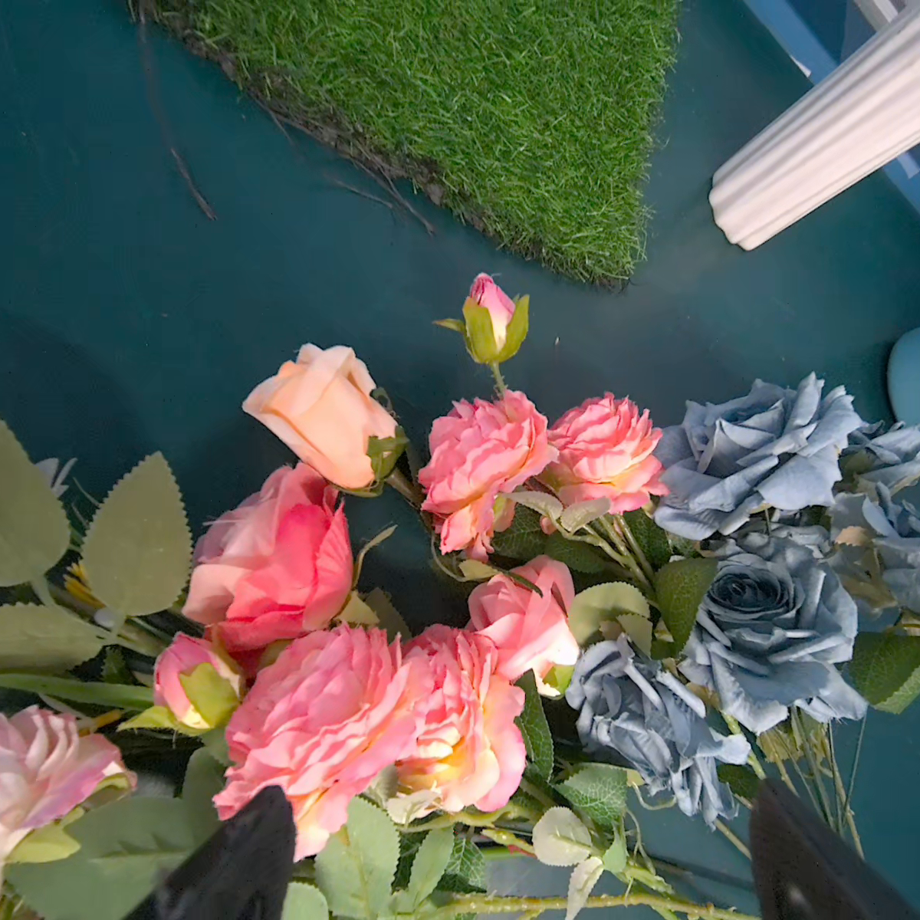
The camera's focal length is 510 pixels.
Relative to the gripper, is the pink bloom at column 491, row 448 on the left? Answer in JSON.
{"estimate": true}

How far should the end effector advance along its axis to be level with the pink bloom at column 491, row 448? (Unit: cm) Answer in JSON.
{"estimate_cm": 12.2}

